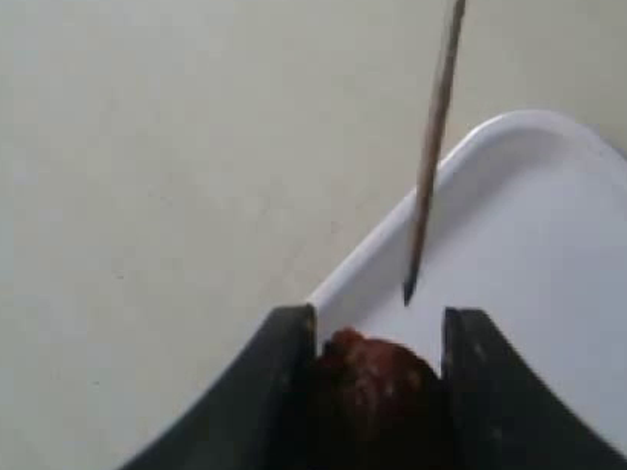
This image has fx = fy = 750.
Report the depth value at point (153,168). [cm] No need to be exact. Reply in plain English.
In this image, the depth of point (153,168) is roughly 32cm.
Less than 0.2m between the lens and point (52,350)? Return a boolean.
false
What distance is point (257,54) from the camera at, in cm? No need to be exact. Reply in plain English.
From the lens, point (257,54) is about 30cm away.
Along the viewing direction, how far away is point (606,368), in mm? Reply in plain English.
The camera sees point (606,368) at a depth of 242mm.
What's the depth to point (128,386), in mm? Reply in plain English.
Point (128,386) sits 333mm from the camera.
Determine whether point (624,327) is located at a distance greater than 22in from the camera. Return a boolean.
false
